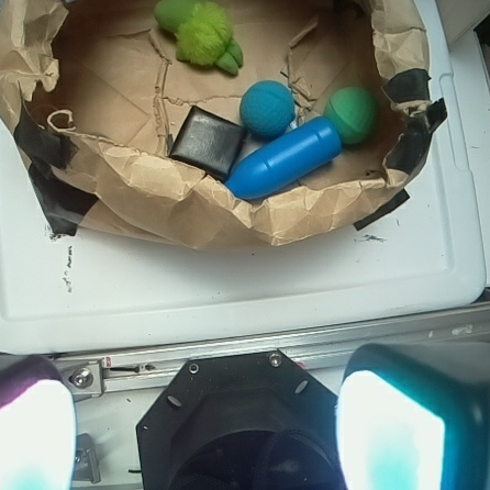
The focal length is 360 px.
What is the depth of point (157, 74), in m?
0.299
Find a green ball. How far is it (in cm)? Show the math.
Location: (352, 107)
Edge pixels: (335, 126), (375, 100)
Apparent size = √((375 − 335)² + (126 − 100)²) = 48 px
Real size ≈ 3.8 cm
Depth = focal length × real size / apparent size = 360 × 3.8 / 48 = 28.5 cm
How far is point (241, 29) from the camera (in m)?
0.300
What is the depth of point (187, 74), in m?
0.298
